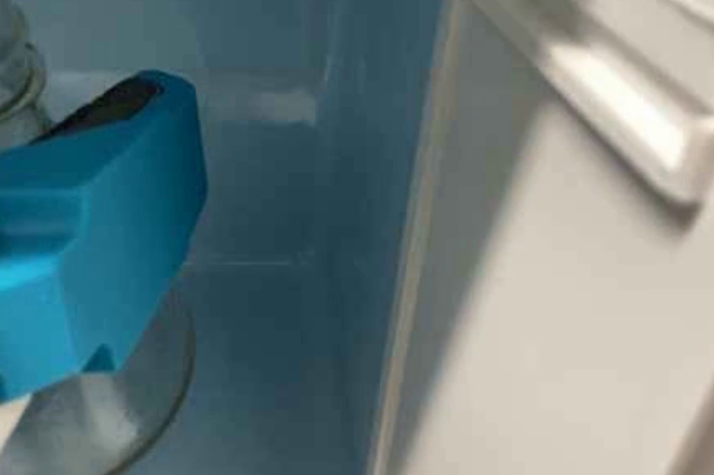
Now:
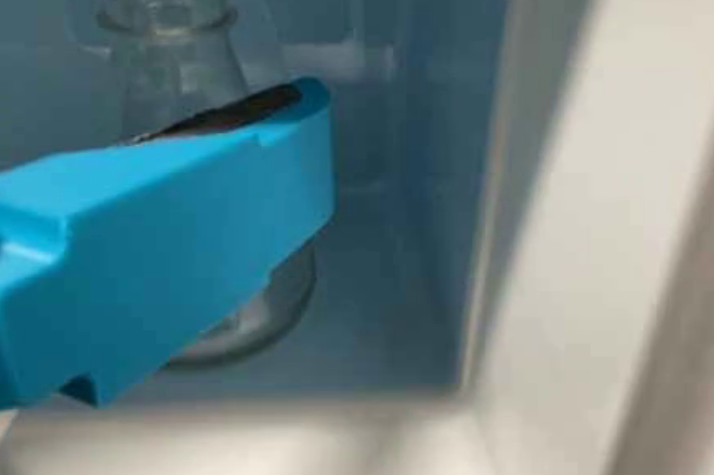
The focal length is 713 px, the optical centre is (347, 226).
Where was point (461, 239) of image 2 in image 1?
[369, 367]
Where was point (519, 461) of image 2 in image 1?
out of view
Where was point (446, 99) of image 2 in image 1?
[362, 195]
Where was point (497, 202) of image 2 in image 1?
[404, 354]
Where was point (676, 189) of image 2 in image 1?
out of view
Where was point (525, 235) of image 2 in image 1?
[430, 415]
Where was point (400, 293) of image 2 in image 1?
[305, 403]
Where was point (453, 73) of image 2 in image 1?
[368, 170]
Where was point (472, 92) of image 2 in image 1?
[385, 206]
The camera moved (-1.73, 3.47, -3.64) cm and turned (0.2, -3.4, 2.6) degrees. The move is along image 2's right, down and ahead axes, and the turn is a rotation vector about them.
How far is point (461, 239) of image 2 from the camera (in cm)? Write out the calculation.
Match in image 1: (369, 367)
Lens distortion: small
Corrected for the turn = (369, 367) rotated by (-0.2, 3.4, -2.6) degrees = (418, 368)
Parallax in y = 368 - 239 = 129 px
Pixels from centre = 368 - 226 = 142 px
Depth = (focal length × move down - pixels from centre × move ahead) / parallax = (713 × 3.47 - 142 × (-3.64)) / 129 = (2474.11 - (-516.88)) / 129 = 2990.99 / 129 = 23.2 cm
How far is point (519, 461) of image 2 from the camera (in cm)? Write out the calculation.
Match in image 1: out of view, so can't triangulate
Depth by eye ≈ 18.7 cm
